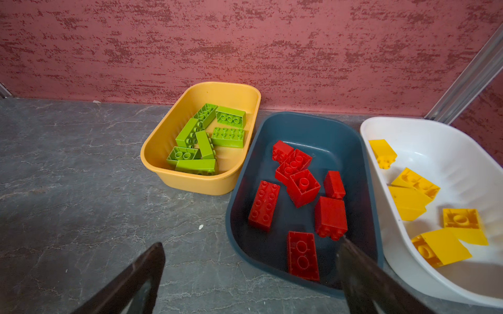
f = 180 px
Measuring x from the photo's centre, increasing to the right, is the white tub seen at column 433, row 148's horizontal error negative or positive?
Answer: Positive.
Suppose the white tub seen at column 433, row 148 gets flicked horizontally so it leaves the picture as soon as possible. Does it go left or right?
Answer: Right.
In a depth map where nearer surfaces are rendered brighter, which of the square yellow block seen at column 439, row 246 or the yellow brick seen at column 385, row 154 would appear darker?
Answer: The yellow brick.
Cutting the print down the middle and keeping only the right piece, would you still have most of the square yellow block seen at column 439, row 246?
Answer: Yes.
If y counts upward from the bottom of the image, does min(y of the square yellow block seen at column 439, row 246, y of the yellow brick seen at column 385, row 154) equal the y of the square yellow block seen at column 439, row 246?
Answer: Yes.
